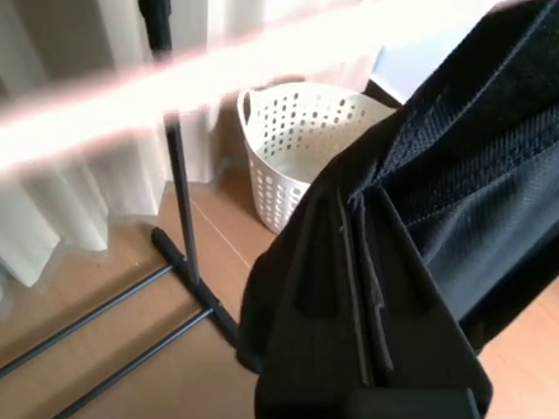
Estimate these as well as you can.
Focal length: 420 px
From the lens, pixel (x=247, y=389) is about 97.2 centimetres away.
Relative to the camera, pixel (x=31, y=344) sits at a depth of 99.7 centimetres.
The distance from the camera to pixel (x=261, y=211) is 118.7 centimetres.
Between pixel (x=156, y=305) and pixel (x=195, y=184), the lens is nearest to pixel (x=156, y=305).
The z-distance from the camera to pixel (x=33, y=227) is 99.8 centimetres.
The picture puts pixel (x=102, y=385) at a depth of 95.0 centimetres.
